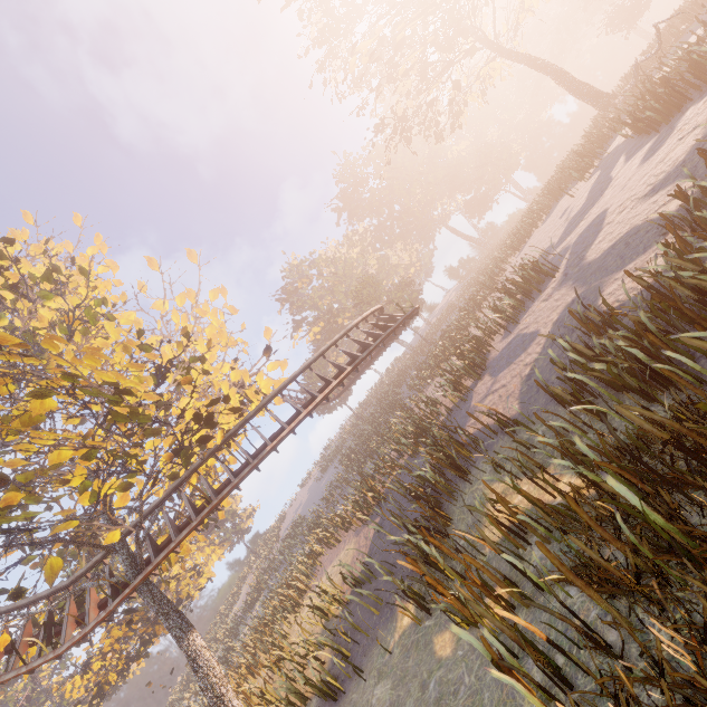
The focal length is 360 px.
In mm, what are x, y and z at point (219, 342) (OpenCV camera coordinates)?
(-5685, -467, 15155)

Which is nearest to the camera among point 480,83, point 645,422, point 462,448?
point 645,422

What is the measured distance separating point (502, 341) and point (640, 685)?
12922 mm

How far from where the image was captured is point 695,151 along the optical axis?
380 inches

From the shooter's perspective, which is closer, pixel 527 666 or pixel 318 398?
pixel 527 666

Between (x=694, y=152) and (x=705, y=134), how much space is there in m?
0.55

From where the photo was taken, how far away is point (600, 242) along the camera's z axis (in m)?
11.4

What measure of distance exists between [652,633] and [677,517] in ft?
3.92

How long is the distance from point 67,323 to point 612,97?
31.7 metres

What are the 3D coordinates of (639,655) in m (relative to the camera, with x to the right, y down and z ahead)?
(2.41, 2.55, 3.02)

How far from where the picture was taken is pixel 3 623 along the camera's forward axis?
1265 cm

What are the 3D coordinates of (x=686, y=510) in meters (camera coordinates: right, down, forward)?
(3.35, 1.59, 3.60)

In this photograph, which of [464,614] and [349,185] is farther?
[349,185]

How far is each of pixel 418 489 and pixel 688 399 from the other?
6804mm

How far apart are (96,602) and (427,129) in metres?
37.5

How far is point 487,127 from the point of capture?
7336cm

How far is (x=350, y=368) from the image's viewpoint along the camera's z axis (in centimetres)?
1510

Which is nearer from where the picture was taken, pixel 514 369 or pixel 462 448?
pixel 462 448

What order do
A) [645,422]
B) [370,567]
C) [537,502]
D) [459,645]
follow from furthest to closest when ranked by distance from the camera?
1. [370,567]
2. [459,645]
3. [537,502]
4. [645,422]

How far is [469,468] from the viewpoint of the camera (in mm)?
9649

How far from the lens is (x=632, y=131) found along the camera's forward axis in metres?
16.1

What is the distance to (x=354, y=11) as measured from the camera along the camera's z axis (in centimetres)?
2660

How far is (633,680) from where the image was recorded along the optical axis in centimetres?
275
